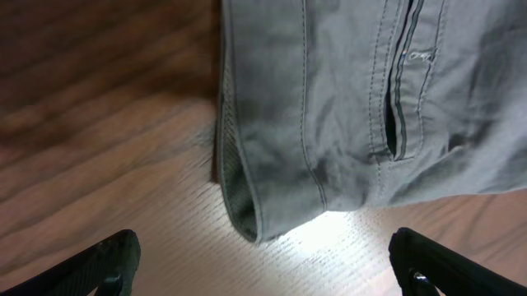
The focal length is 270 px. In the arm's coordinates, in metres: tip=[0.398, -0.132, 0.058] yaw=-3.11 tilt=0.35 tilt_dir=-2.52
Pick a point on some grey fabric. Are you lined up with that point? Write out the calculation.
Grey fabric: at (374, 85)
Where the gripper would land: (233, 181)
Offset right in the picture ≈ 0.085 m
Offset up in the picture ≈ 0.053 m
Picture right, in the arm's axes = (cos(yaw), sin(yaw)) = (cos(-3.11), sin(-3.11)) = (-1.000, -0.032)
Picture up, in the arm's axes = (-sin(yaw), cos(yaw)) = (0.032, -1.000)
Move = offset right · picture right + offset up · picture up = 0.085 · (-1.000, -0.032) + 0.053 · (0.032, -1.000) = (-0.083, -0.056) m
New position = tip + move = (0.398, -0.132) + (-0.083, -0.056) = (0.315, -0.188) m
Distance to move = √((-0.083)² + (-0.056)²) = 0.100 m
Lined up (within 0.02 m)? 0.100 ≥ 0.02, so no
